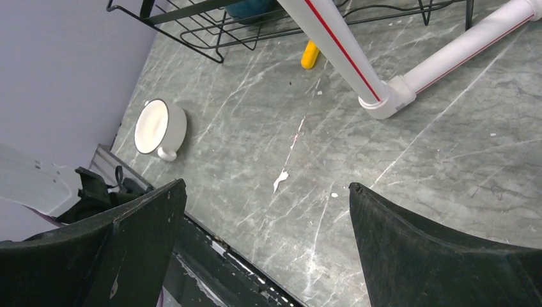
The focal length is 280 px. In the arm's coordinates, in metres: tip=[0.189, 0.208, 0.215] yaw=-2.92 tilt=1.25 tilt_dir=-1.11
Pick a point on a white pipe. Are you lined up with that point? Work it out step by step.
White pipe: pixel (484, 32)
Where the gripper would land if lowered straight down: (376, 214)
Gap right in the image ≈ 0.129 m
Gap up in the image ≈ 0.165 m
Image right, in the arm's axes = (cos(yaw), sin(yaw)) = (cos(-2.92), sin(-2.92)) = (-0.976, -0.220)
Image up, in the arm's axes = (-sin(yaw), cos(yaw)) = (0.220, -0.976)
Move = gap right * image right + gap up * image up = 0.129 * (-0.976, -0.220) + 0.165 * (0.220, -0.976) = (-0.090, -0.189) m
Target = tip + move = (0.189, 0.208) + (-0.090, -0.189) = (0.099, 0.019) m
Distance to move = sqrt((-0.090)^2 + (-0.189)^2) = 0.209 m
Lined up (within 0.02 m)? 0.209 >= 0.02, so no
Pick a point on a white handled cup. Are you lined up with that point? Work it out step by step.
White handled cup: pixel (160, 125)
Where the gripper would land if lowered straight down: (376, 214)
Gap right in the image ≈ -0.359 m
Gap up in the image ≈ 0.174 m
Image right, in the arm's axes = (cos(yaw), sin(yaw)) = (cos(-2.92), sin(-2.92)) = (-0.976, -0.220)
Image up, in the arm's axes = (-sin(yaw), cos(yaw)) = (0.220, -0.976)
Move = gap right * image right + gap up * image up = -0.359 * (-0.976, -0.220) + 0.174 * (0.220, -0.976) = (0.389, -0.091) m
Target = tip + move = (0.189, 0.208) + (0.389, -0.091) = (0.578, 0.117) m
Distance to move = sqrt(0.389^2 + (-0.091)^2) = 0.400 m
Lined up (within 0.02 m)? 0.400 >= 0.02, so no
